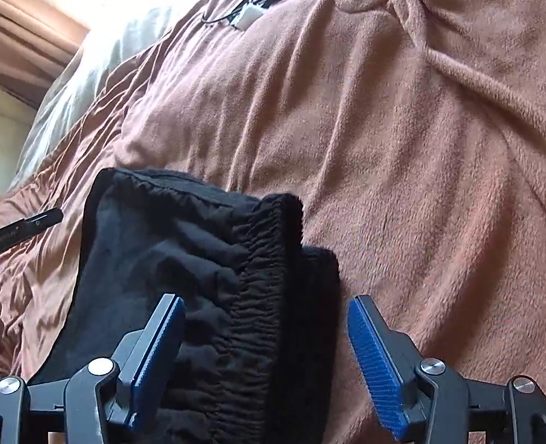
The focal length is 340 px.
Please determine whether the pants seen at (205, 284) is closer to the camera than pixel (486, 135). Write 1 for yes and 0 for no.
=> 0
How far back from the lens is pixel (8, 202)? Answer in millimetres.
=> 701 millimetres.
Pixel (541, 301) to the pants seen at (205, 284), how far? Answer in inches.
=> 6.3 inches.
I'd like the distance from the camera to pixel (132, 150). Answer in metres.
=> 0.361 metres.
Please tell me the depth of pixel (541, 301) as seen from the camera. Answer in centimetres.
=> 9.8 centimetres.
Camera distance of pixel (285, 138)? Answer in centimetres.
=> 22.9 centimetres.
